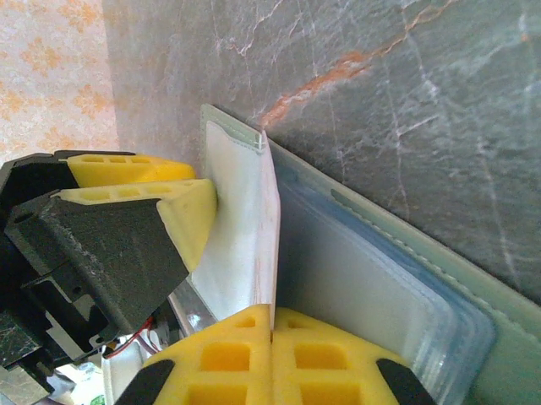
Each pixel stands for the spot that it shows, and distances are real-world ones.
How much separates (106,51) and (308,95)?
2.014 ft

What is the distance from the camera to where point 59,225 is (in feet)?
0.347

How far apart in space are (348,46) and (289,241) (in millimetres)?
59

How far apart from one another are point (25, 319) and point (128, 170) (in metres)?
0.082

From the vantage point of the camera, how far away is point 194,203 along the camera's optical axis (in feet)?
0.456

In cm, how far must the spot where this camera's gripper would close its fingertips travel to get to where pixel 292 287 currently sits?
1.5

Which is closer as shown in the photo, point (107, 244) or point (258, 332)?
point (258, 332)

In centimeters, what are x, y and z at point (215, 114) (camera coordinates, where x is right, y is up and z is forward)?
(-2.7, 3.9, 15.2)

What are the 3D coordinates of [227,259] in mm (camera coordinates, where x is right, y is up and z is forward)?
(-22, -29, 158)

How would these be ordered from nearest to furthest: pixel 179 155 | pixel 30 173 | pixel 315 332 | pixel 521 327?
pixel 521 327 → pixel 315 332 → pixel 30 173 → pixel 179 155

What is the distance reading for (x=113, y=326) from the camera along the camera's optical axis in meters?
0.133

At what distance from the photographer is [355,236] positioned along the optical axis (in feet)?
0.267

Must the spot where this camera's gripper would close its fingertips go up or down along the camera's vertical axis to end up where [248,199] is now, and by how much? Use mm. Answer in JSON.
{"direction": "up", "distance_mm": 35}

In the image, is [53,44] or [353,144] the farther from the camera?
[53,44]

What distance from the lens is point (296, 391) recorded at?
55 mm

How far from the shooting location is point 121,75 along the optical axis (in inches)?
16.52

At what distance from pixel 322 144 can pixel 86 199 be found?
0.291 ft

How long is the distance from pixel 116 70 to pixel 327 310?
19.38 inches

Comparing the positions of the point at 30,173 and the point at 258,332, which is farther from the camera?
the point at 30,173

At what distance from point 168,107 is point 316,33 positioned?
0.562 feet

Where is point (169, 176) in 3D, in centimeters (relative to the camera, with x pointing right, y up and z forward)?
(-5.6, 1.2, 17.9)

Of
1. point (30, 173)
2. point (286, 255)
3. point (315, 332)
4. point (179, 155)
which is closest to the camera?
point (315, 332)

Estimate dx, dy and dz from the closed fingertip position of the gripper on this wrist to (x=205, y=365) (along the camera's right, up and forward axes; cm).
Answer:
(-1.5, 0.0, -2.5)

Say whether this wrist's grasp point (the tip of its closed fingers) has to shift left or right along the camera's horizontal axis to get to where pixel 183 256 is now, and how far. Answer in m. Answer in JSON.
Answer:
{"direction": "left", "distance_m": 0.037}

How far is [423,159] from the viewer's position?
0.210ft

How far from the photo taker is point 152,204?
120mm

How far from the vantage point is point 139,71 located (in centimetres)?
30.6
